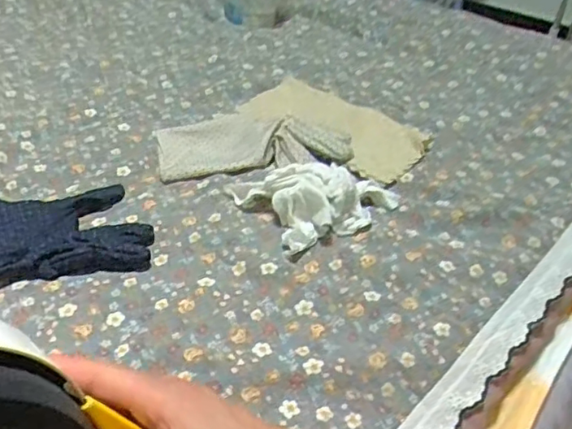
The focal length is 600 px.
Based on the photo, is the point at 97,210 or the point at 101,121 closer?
the point at 97,210

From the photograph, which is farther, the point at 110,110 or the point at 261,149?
the point at 110,110

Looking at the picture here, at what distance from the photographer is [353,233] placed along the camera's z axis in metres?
0.481

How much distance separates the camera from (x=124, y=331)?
398mm

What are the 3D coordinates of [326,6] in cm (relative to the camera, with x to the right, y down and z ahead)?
(5.6, -29.2, 84.2)

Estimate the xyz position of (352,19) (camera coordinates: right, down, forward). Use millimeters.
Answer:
(89, -263, 813)

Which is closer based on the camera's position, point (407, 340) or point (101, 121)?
point (407, 340)

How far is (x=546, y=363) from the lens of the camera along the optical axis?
45.9 centimetres

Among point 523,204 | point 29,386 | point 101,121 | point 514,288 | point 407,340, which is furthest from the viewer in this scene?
point 101,121

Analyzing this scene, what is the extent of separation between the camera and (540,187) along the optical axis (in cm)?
54.6

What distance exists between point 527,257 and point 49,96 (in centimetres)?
49.9

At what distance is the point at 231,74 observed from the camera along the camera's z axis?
2.254 ft

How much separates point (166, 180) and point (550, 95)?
0.417 metres

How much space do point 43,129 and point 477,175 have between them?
0.422m

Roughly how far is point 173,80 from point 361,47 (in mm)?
243

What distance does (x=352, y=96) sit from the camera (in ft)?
2.095

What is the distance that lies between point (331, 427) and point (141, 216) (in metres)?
0.230

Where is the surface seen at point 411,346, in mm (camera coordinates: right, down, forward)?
(85, 90, 413)

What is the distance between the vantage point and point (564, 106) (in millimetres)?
639

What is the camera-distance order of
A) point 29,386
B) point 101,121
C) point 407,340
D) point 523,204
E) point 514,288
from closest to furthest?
point 29,386, point 407,340, point 514,288, point 523,204, point 101,121

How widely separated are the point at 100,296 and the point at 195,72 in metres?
0.356

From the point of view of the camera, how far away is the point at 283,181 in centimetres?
49.0

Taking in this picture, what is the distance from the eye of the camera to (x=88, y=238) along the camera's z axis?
1.473 feet
